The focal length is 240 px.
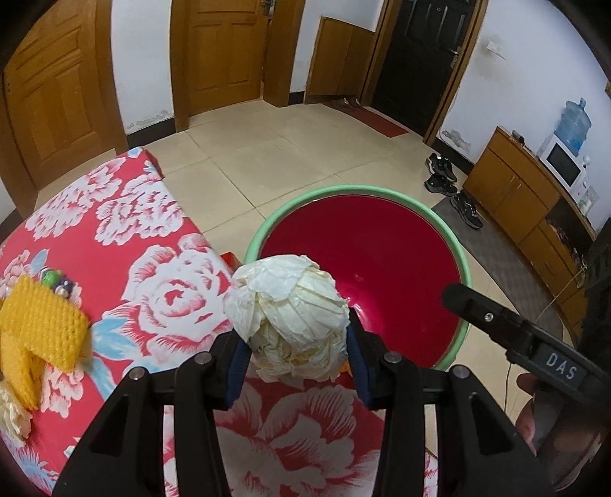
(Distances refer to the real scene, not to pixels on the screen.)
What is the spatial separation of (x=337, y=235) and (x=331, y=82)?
2.164 m

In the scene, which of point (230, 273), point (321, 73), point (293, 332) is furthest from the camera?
point (321, 73)

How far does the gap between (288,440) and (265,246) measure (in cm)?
17.4

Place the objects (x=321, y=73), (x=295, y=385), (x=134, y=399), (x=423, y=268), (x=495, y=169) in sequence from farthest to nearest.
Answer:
(x=321, y=73)
(x=495, y=169)
(x=423, y=268)
(x=295, y=385)
(x=134, y=399)

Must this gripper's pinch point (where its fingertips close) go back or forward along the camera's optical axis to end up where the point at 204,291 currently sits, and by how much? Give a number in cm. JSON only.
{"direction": "forward", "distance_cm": 2.1}

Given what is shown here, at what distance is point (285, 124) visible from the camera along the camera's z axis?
1516 mm

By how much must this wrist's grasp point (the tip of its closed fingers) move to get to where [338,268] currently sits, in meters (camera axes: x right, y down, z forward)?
(0.062, -0.009, 0.265)

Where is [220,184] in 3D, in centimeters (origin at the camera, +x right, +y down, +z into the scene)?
(-39.3, -32.6, 104.3)

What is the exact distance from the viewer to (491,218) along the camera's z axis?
125.3 cm

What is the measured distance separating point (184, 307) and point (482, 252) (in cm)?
141.7

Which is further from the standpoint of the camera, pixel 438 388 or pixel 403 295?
pixel 403 295

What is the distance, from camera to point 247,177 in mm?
1101

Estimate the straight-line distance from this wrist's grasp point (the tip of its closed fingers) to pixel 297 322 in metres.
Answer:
0.042

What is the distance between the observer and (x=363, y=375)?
0.074m

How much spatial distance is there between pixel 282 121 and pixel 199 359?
1786 mm

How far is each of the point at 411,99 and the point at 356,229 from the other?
231.6 cm

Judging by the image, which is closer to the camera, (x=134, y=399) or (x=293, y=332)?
(x=134, y=399)

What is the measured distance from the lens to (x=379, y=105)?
2.111 meters

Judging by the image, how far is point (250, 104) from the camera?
1.707 meters

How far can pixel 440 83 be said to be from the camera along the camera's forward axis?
4.738 ft

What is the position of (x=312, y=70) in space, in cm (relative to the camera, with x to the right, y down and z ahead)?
(8.2, -157.2, 157.6)

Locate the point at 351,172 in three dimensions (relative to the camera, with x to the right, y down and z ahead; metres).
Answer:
(0.279, -0.456, 1.259)

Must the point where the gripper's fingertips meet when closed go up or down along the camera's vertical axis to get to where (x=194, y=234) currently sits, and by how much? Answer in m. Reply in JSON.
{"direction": "up", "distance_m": 0.050}

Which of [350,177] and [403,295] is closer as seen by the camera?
[403,295]

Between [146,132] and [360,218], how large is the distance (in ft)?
5.150

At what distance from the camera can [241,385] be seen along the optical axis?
0.078 metres

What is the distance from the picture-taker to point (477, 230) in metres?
1.147
